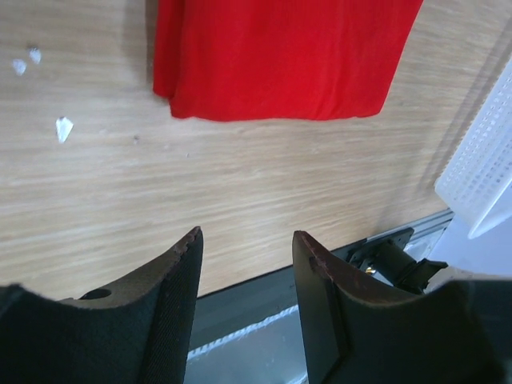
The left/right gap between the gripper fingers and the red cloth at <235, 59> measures 9 mm to the left.
